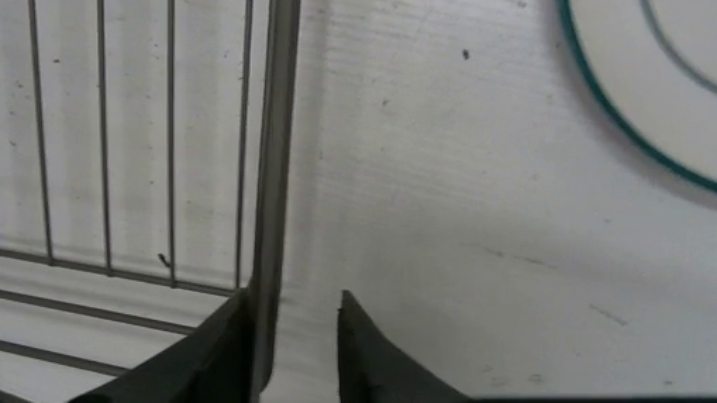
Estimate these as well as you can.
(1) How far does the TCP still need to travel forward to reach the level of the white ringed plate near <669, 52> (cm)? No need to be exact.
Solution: 9
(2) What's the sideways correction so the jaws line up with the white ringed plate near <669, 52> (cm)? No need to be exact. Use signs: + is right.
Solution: 13
